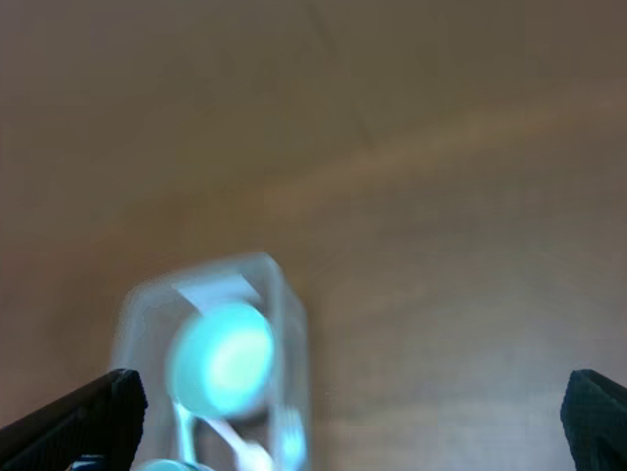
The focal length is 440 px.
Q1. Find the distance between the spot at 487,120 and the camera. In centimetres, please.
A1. 50.2 cm

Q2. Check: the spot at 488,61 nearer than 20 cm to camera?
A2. no

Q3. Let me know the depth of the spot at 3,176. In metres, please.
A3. 0.702 m

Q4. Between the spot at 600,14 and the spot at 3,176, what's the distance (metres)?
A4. 0.822 m

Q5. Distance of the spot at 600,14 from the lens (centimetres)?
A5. 42.5 cm

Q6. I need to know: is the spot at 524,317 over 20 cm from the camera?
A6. yes

